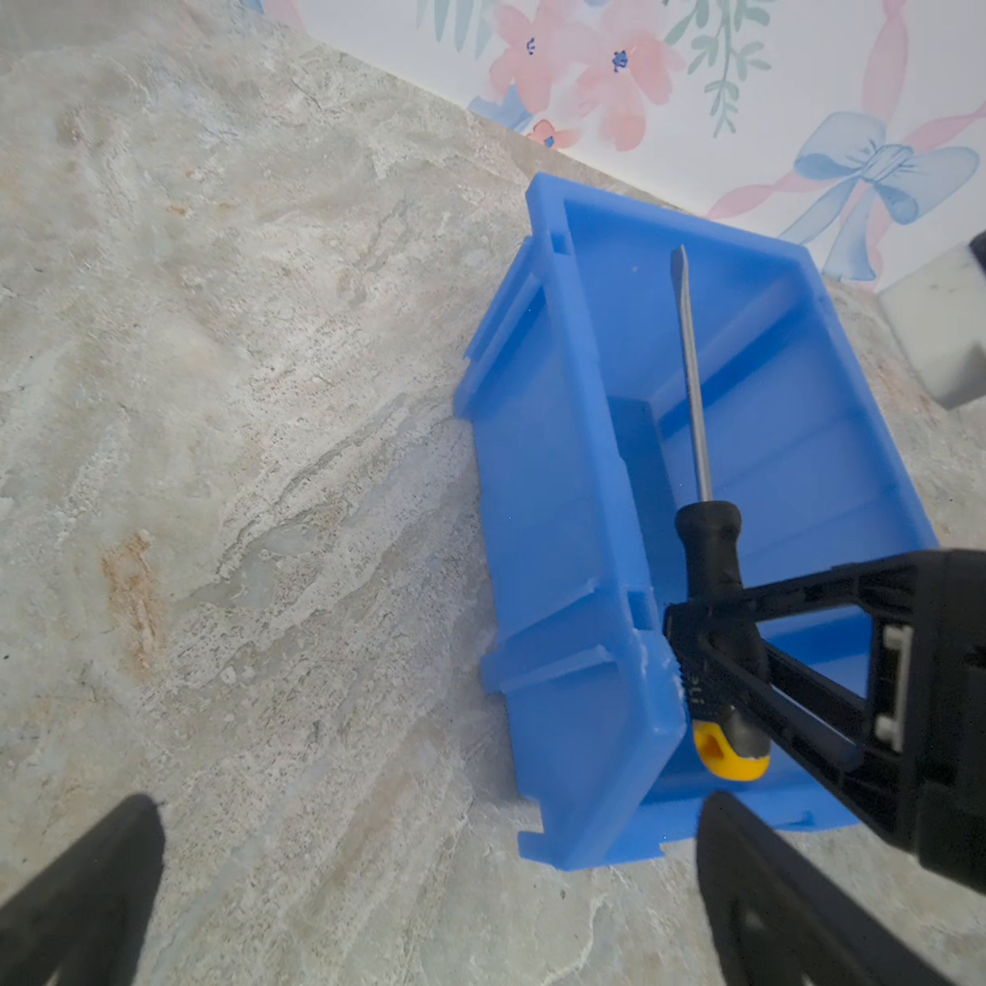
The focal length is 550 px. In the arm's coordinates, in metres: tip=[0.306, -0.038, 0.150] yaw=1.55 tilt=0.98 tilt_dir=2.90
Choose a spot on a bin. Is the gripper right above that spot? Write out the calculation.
Bin: pixel (577, 513)
Going straight down, the gripper lands at: (323, 807)
Gap right in the picture ~ 0.067 m
Gap up in the picture ~ 0.084 m
Picture right, in the arm's axes = (cos(yaw), sin(yaw)) = (cos(1.55), sin(1.55)) = (0.021, 1.000)
Picture up, in the arm's axes = (-sin(yaw), cos(yaw)) = (-1.000, 0.021)
Move = gap right * picture right + gap up * picture up = 0.067 * (0.021, 1.000) + 0.084 * (-1.000, 0.021) = (-0.083, 0.069) m
Goal = tip + move = (0.306, -0.038) + (-0.083, 0.069) = (0.223, 0.031) m
Distance to move = sqrt((-0.083)**2 + 0.069**2) = 0.108 m
Lined up (within 0.02 m)? 0.108 >= 0.02, so no
